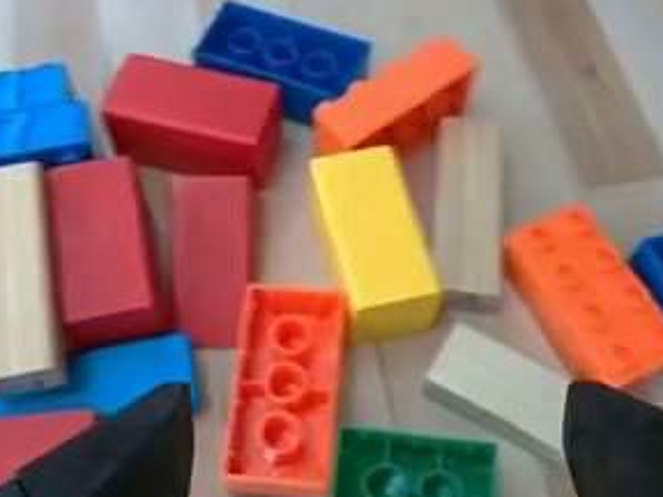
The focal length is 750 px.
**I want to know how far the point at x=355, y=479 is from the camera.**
about 21.8 cm

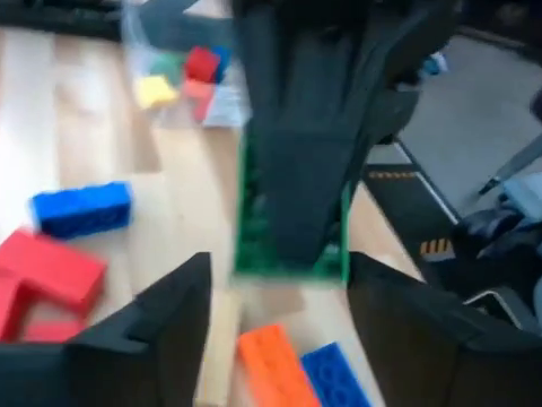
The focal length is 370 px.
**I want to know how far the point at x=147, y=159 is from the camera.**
about 33.3 cm

